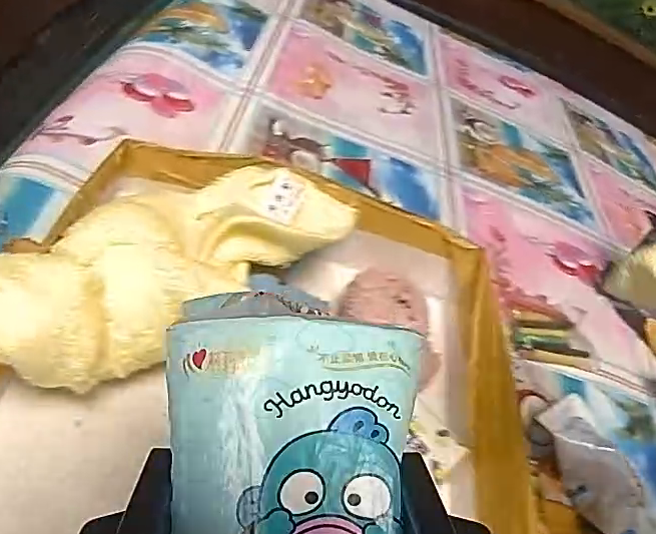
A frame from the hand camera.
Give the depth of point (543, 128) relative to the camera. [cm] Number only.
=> 56.8
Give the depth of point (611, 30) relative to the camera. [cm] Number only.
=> 129.5
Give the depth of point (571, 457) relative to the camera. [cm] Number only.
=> 27.9
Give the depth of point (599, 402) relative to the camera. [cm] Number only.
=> 31.9
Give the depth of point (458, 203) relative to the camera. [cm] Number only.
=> 40.5
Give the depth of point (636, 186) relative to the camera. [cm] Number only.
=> 57.3
